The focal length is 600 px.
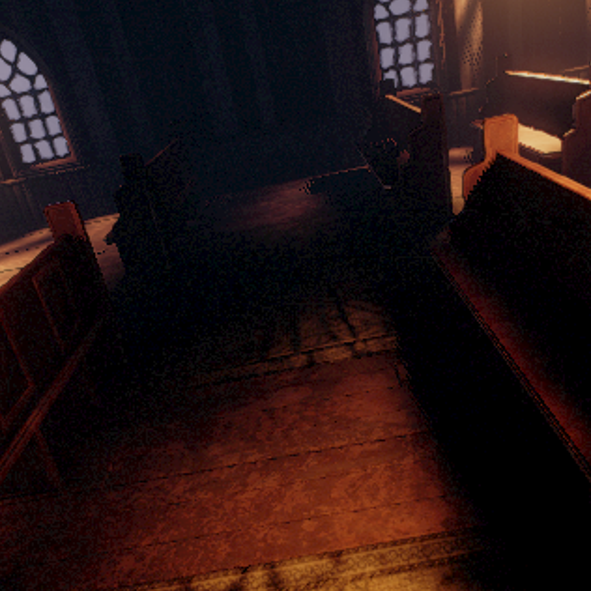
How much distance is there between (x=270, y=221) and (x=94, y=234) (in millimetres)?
2992

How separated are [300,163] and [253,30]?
2.11 m

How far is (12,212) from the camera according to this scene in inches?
404

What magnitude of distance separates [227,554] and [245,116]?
322 inches

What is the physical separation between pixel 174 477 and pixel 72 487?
62 centimetres

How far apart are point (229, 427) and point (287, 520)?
95 cm

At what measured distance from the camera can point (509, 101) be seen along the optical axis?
856 cm

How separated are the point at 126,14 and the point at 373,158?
4524 mm

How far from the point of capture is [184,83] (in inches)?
377

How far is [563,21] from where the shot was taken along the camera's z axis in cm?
931

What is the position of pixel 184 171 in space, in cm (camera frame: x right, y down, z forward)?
(-157, -174, 858)

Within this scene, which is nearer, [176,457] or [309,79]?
[176,457]

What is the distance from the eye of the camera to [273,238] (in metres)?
7.04

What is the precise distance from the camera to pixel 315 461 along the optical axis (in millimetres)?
3188

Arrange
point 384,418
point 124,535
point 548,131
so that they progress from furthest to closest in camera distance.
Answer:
point 548,131 > point 384,418 > point 124,535

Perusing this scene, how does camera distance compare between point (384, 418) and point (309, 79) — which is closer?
point (384, 418)

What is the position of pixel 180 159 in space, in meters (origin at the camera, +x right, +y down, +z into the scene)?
(-1.60, -1.87, 8.46)

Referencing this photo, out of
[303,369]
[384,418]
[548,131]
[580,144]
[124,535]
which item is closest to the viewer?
[124,535]

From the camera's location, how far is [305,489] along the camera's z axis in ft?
9.83

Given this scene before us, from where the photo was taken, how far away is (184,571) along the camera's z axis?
2.65 metres

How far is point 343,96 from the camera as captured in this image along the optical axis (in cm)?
968

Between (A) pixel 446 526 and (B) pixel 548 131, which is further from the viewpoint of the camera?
(B) pixel 548 131

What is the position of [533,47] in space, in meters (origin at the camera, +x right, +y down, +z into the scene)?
(3.74, -3.86, 9.45)
